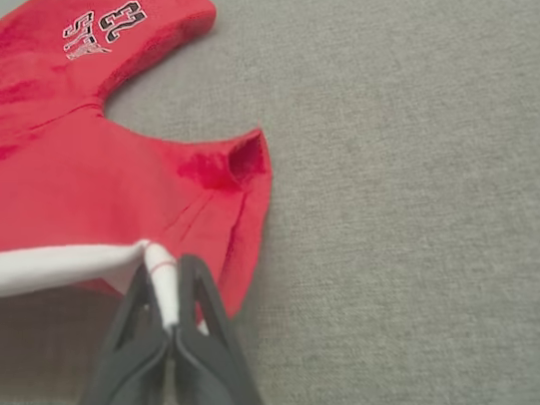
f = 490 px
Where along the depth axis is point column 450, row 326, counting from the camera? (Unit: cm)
approx. 16.1cm

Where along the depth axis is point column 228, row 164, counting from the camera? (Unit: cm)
approx. 20.1cm

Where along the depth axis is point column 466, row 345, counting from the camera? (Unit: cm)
approx. 15.7cm

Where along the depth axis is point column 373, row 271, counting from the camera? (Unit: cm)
approx. 17.7cm

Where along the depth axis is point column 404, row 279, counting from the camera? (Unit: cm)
approx. 17.4cm

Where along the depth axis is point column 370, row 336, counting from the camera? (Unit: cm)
approx. 16.2cm

